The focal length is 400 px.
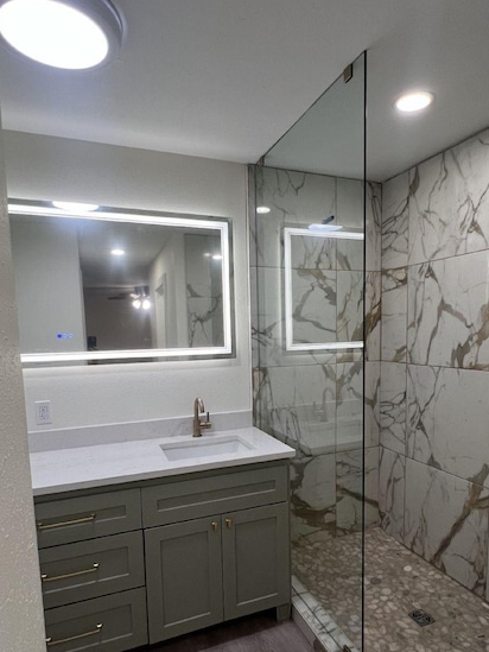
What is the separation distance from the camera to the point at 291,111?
188 centimetres

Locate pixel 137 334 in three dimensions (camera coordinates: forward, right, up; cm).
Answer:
(218, -57, -6)

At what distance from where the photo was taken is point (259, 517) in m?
1.83

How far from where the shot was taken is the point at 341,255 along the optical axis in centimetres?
192

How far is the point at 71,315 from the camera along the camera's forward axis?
6.83ft

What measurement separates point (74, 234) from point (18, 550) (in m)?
1.74

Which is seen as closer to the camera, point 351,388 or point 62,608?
point 62,608

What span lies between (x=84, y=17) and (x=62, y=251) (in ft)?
3.44

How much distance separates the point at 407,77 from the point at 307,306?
102 cm

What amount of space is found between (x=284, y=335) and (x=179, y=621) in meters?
1.48

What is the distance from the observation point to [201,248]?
2340mm

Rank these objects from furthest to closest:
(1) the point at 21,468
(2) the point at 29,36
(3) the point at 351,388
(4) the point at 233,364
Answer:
1. (4) the point at 233,364
2. (3) the point at 351,388
3. (2) the point at 29,36
4. (1) the point at 21,468

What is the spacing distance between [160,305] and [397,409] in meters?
1.69

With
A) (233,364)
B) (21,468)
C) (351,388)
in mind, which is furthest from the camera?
(233,364)

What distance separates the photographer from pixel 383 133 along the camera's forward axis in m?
2.18

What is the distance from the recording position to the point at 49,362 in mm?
2052

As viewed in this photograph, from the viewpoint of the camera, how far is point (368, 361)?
2838 millimetres

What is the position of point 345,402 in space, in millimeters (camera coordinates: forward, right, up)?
(2023, 527, -404)

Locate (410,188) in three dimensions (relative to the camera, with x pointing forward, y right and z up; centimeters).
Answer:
(260, 105, 84)

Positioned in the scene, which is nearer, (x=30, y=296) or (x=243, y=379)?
(x=30, y=296)

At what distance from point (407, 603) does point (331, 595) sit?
499 mm

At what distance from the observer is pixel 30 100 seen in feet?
5.82

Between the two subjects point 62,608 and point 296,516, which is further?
point 296,516
